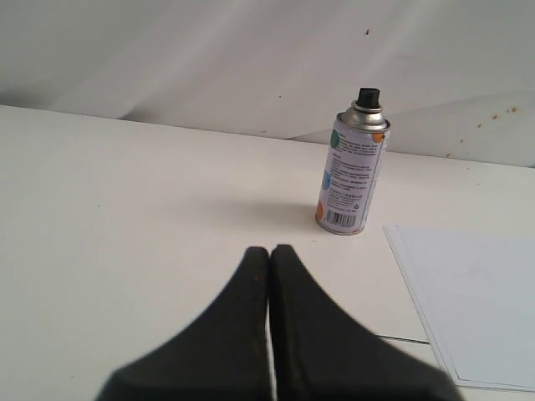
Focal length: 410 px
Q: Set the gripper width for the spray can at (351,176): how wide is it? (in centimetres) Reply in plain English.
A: Measured across, the spray can at (351,176) comes to 5.8 cm.
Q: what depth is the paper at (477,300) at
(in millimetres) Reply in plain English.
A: The paper at (477,300) has a depth from the camera of 405 mm.
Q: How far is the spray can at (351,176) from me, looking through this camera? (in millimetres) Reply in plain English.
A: From the lens, the spray can at (351,176) is about 449 mm away.
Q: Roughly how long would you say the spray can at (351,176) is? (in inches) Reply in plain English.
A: Taking its longest dimension, the spray can at (351,176) measures about 6.7 in.
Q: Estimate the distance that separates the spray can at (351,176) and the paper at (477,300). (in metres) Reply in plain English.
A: distance from the spray can at (351,176) to the paper at (477,300) is roughly 0.171 m
